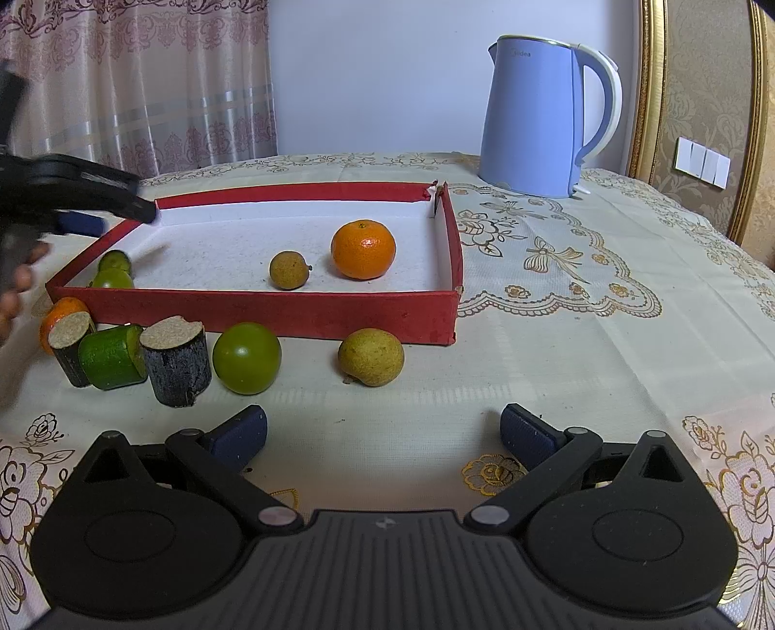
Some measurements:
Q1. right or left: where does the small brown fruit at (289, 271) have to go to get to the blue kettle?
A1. Right

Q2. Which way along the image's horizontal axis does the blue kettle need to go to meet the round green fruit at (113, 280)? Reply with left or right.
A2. Left

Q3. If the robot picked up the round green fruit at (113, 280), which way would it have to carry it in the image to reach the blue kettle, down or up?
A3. Up

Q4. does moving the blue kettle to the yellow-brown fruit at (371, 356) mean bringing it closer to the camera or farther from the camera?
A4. Closer

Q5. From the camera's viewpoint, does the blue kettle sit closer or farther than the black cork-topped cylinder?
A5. Farther

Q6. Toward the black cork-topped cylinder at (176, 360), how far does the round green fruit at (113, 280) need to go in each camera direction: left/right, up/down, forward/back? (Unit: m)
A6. Right by 0.096 meters, down by 0.048 meters, back by 0.055 meters

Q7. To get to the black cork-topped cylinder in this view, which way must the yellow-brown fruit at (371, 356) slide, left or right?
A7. Left

